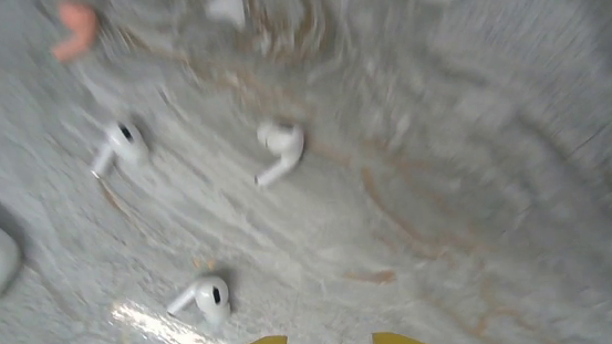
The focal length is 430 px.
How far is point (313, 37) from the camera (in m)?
0.206
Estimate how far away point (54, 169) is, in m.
0.224
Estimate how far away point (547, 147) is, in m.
0.189
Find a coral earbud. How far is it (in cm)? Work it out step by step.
Pixel: (76, 27)
Edge pixels: (72, 59), (81, 3)
Size in pixels = √((81 - 72)² + (59 - 3)²) = 57 px
True size ≈ 2.8 cm
Depth = focal length × true size / size in pixels = 430 × 2.8 / 57 = 21.1 cm
